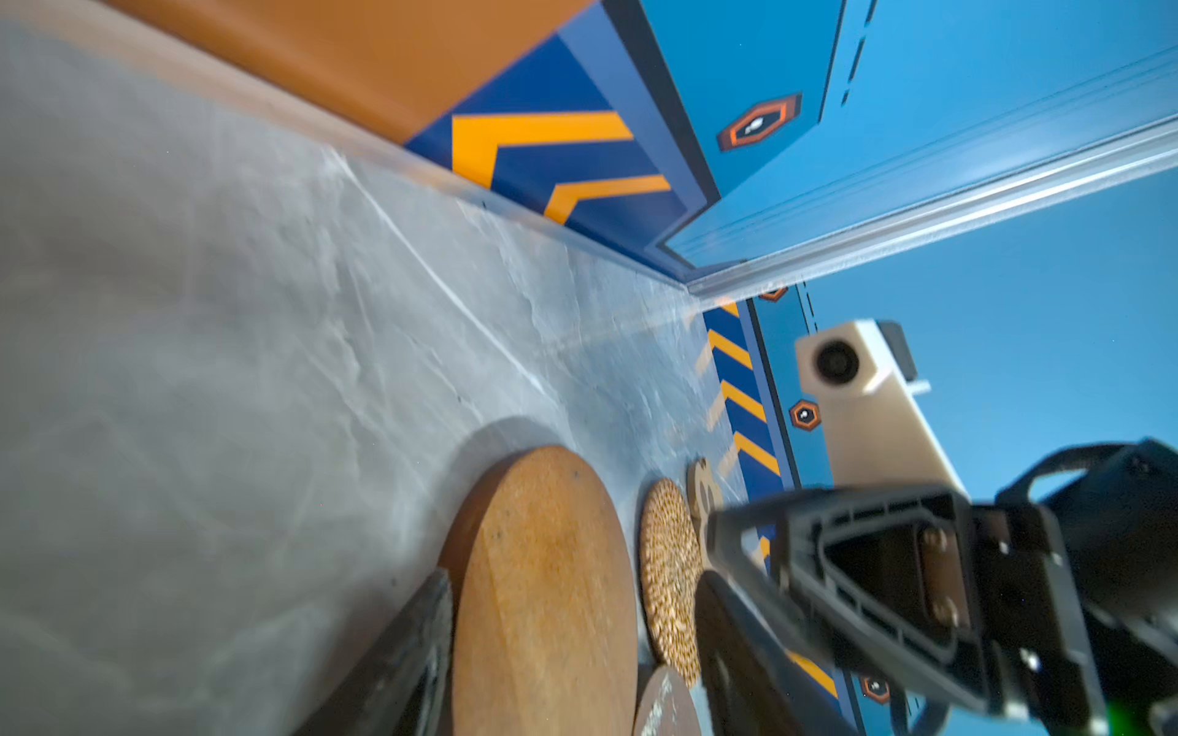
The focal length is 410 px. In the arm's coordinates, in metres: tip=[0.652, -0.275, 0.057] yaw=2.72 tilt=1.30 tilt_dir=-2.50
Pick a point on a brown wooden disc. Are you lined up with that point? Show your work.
Brown wooden disc: pixel (534, 553)
Going straight down, the gripper lands at: (483, 602)
Offset right in the picture ≈ 0.020 m
Offset up in the picture ≈ 0.013 m
Picture right, in the arm's axes = (cos(yaw), sin(yaw)) = (cos(2.72), sin(2.72)) = (-0.912, 0.409)
Picture up, in the arm's axes = (-sin(yaw), cos(yaw)) = (-0.409, -0.912)
Move = offset right × picture right + offset up × picture up = 0.020 × (-0.912, 0.409) + 0.013 × (-0.409, -0.912) = (-0.024, -0.004) m
Goal = tip + move = (0.652, -0.275) + (-0.024, -0.004) = (0.628, -0.279) m
Distance to move = √((-0.024)² + (-0.004)²) = 0.024 m
Lined up (within 0.02 m)? 0.024 ≥ 0.02, so no
